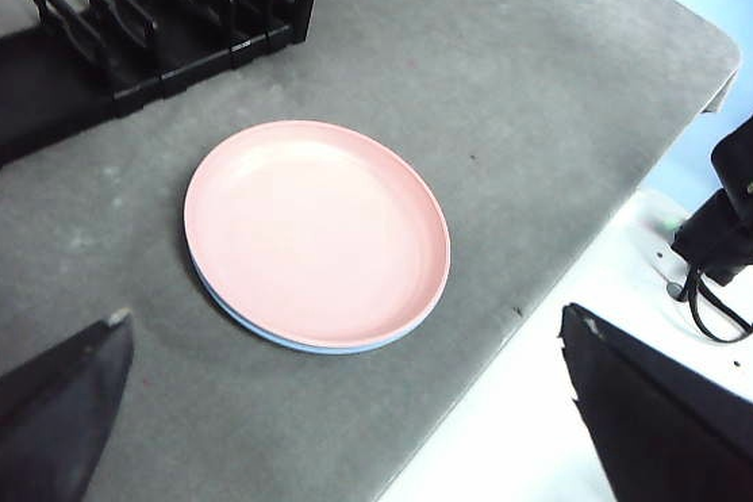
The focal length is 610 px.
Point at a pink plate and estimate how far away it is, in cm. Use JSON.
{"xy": [318, 237], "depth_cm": 48.0}
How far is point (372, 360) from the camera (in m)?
0.43
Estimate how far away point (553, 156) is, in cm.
61.7
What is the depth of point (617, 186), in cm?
61.1
